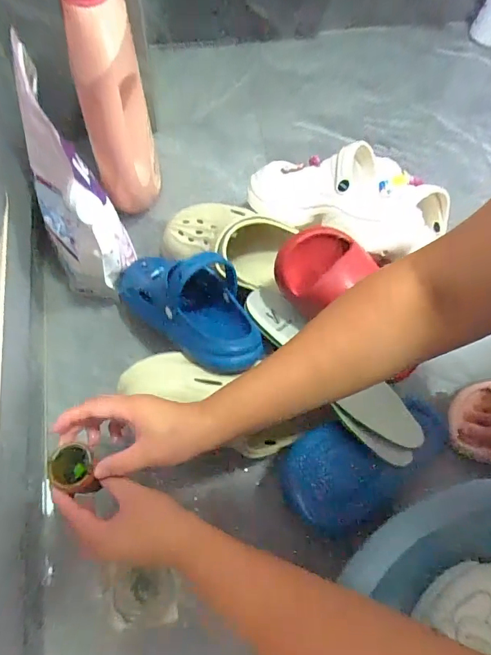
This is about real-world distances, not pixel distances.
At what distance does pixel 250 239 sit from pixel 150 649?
1.792ft

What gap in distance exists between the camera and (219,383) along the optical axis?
47.3 centimetres

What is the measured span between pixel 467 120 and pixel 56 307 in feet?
2.805

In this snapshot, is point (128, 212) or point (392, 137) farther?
point (392, 137)

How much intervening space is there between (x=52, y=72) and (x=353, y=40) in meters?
0.710

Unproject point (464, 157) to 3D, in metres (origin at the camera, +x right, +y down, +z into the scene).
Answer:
(0.412, -0.309, 0.866)

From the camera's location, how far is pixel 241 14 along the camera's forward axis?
95.2 centimetres

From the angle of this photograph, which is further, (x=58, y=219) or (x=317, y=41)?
(x=317, y=41)

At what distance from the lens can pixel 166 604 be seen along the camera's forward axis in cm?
45.5

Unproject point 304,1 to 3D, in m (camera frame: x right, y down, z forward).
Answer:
(0.115, -0.658, 0.960)

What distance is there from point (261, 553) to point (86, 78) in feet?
1.909

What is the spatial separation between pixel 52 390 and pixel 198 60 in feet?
2.705

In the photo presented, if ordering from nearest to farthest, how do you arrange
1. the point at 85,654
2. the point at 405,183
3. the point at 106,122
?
the point at 85,654 < the point at 106,122 < the point at 405,183

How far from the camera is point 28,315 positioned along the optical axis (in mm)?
564

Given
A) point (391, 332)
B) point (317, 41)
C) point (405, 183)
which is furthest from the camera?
point (317, 41)

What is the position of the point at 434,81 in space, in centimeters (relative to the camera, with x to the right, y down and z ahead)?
(38.9, -49.8, 96.6)

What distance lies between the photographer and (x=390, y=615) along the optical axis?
10.13 inches

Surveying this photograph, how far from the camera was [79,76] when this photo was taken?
1.798 feet

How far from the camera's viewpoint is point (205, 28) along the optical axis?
101.5 cm

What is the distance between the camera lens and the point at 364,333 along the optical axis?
350mm

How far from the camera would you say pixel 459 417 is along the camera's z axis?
585 mm

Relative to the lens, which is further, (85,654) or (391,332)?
(85,654)

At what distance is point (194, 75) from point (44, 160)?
0.691 meters
